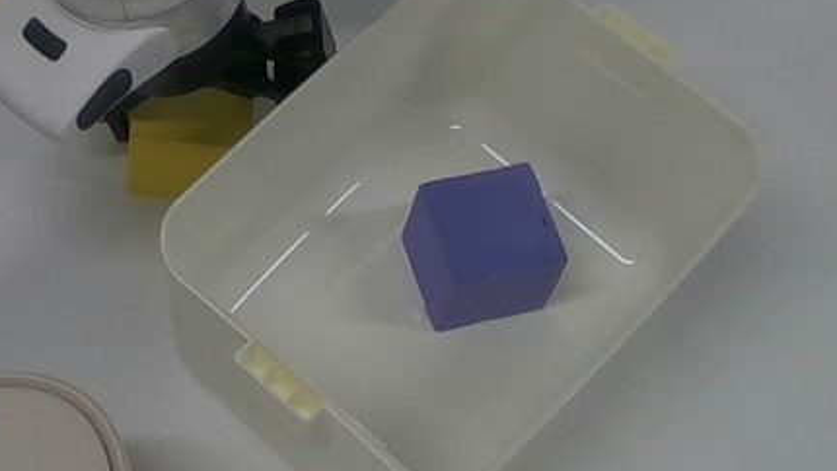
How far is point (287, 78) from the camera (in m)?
0.88
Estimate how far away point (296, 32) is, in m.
0.83
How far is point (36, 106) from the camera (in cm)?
73.4
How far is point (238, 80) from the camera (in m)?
0.85
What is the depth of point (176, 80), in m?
0.80
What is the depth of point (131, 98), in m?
0.86
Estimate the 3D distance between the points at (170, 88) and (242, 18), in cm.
4.7
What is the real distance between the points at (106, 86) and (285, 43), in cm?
13.9
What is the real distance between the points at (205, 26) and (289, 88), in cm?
14.3
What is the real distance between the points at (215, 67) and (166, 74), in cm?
2.4
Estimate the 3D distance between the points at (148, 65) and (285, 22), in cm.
11.4
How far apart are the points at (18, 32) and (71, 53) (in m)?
0.03
